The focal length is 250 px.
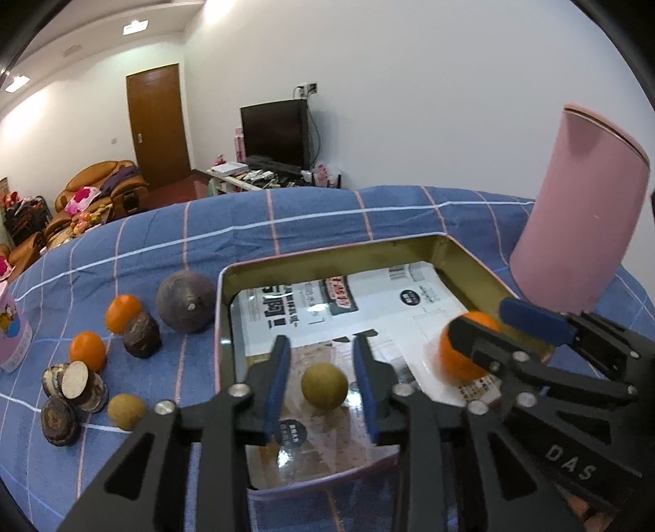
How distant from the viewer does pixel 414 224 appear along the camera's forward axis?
24.4 centimetres

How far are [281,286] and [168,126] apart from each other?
431.4cm

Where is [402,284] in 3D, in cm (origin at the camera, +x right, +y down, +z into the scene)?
(7.5, 0.4, 22.1)

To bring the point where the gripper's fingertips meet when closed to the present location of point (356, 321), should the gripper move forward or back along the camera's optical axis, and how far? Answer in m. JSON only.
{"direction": "forward", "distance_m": 0.062}

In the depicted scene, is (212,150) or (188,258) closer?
(188,258)

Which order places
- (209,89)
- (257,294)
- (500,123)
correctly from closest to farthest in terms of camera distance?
(257,294) < (500,123) < (209,89)

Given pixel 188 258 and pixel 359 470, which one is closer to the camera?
pixel 359 470

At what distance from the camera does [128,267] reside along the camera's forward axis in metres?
0.204

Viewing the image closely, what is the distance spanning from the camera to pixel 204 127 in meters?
2.646

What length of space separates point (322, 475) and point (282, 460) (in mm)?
24

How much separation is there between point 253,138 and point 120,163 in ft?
8.122

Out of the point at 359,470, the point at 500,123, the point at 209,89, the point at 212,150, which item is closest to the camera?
the point at 359,470

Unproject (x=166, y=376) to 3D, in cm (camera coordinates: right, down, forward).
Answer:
(-11.4, 7.1, 15.0)

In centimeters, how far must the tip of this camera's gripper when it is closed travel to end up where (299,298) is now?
7.7

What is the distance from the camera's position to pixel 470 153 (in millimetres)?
780

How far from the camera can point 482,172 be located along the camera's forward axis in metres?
0.781

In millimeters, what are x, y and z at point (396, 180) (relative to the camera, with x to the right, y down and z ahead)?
(379, -491, 1131)

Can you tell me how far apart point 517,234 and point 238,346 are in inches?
14.26

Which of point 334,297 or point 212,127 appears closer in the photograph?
point 334,297

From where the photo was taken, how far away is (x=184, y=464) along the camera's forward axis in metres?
0.051

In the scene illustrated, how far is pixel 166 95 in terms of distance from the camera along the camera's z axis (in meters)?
2.544

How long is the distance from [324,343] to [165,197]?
3.672 meters

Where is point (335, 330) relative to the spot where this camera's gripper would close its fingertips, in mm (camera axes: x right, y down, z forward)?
(12, 4, 55)

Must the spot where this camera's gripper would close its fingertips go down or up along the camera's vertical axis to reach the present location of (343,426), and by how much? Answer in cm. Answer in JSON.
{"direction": "down", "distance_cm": 5.1}

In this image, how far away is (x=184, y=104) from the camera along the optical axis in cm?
284.3

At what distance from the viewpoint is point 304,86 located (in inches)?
47.81

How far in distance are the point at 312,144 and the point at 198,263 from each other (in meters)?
1.451
